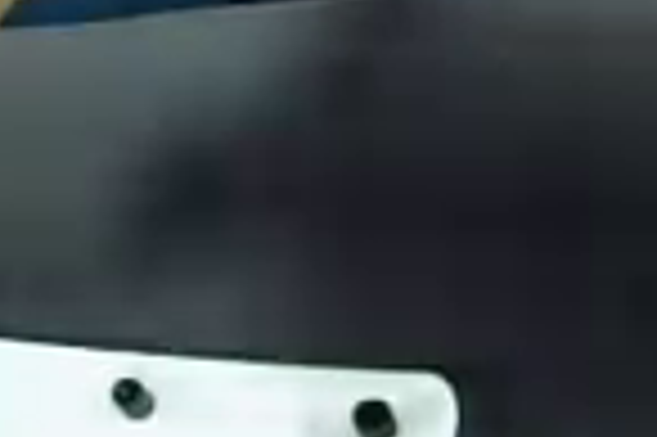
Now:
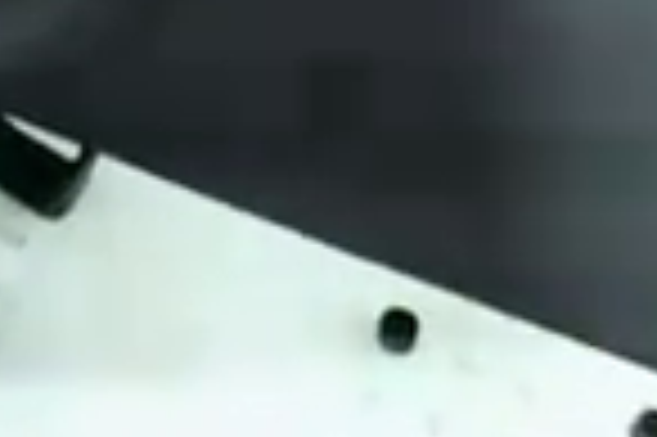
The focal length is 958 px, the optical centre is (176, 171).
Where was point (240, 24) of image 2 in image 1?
[24, 187]
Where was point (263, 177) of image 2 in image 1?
[43, 305]
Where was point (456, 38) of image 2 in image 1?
[197, 144]
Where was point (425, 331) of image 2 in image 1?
[172, 393]
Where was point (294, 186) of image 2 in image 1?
[68, 305]
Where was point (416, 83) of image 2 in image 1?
[164, 192]
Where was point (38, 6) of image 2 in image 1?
out of view
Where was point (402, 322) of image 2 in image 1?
[142, 388]
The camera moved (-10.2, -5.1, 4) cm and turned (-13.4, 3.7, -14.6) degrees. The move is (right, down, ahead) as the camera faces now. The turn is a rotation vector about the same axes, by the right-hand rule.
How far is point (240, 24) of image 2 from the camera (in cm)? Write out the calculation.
Match in image 1: (24, 187)
Lens distortion: small
Corrected for the turn = (24, 187) rotated by (13.4, -3.7, 14.6) degrees = (-15, -88)
Parallax in x = -15 - 240 = -255 px
Pixels from centre = -15 - 176 = -191 px
Depth = (focal length * move right - pixels from centre * move ahead) / parallax = (958 * (-10.2) - (-191) * 4) / (-255) = (-9771.6 - (-764)) / (-255) = -9007.6 / (-255) = 35.3 cm
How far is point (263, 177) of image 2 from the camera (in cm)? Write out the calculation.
Match in image 1: (43, 305)
Lens distortion: small
Corrected for the turn = (43, 305) rotated by (13.4, -3.7, 14.6) degrees = (-21, 36)
Parallax in x = -21 - 263 = -284 px
Pixels from centre = -21 - 176 = -197 px
Depth = (focal length * move right - pixels from centre * move ahead) / parallax = (958 * (-10.2) - (-197) * 4) / (-284) = (-9771.6 - (-788)) / (-284) = -8983.6 / (-284) = 31.6 cm
